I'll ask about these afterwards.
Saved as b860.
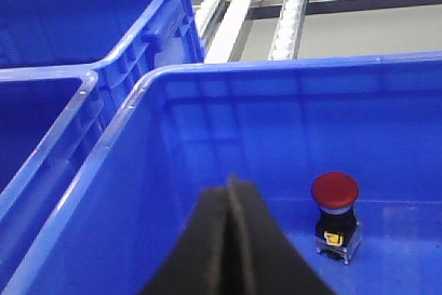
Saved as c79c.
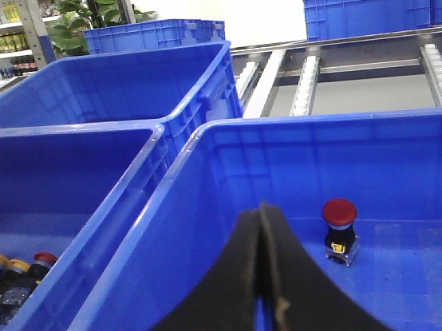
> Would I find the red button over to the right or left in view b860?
right
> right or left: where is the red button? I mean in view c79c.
right
